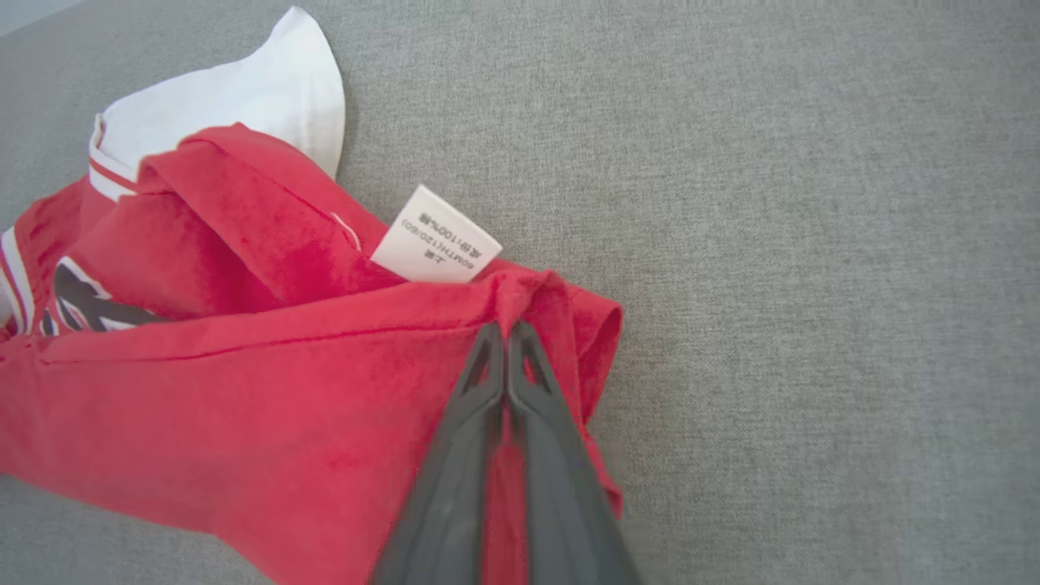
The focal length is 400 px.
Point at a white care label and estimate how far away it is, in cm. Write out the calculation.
Position in the image: (435, 237)
Edges: (395, 220), (476, 276)
Apparent size = √((476 - 395)² + (276 - 220)²) = 98 px
True size ≈ 2.6 cm
Depth = focal length × true size / apparent size = 400 × 2.6 / 98 = 10.6 cm
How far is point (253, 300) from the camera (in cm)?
12.6
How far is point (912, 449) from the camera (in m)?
0.111
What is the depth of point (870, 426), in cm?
11.4
